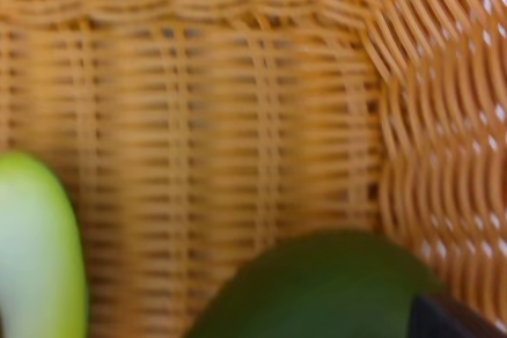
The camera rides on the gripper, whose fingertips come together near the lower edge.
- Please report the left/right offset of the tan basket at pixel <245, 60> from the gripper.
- 2.3 centimetres right
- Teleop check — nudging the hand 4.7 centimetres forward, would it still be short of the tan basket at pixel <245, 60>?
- Yes
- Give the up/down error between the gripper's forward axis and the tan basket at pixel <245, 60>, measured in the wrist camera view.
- 1.9 centimetres up
